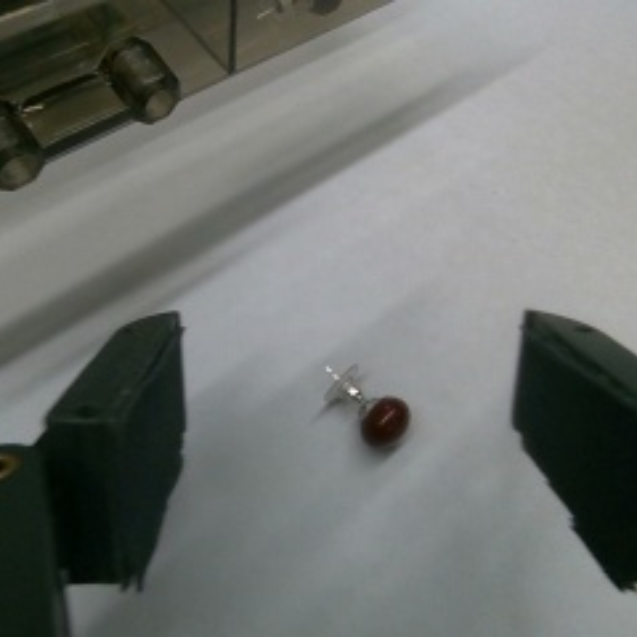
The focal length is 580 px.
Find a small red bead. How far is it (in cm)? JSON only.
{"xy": [386, 420], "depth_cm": 11.6}
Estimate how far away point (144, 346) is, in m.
0.08
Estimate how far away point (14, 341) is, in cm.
12.6
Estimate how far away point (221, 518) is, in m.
0.11
